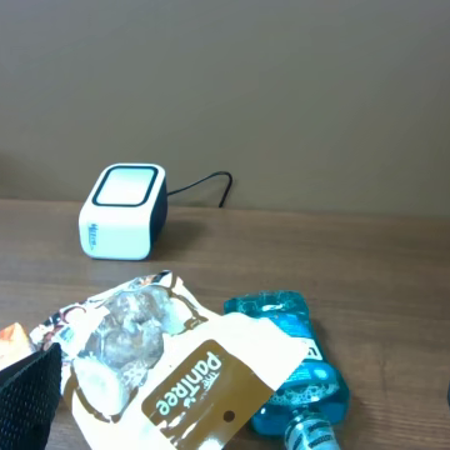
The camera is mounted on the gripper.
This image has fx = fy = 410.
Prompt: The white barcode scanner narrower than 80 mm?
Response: no

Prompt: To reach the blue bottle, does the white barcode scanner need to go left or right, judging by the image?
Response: right

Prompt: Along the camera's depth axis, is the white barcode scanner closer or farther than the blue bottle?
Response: farther

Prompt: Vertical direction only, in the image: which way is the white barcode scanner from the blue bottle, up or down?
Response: up

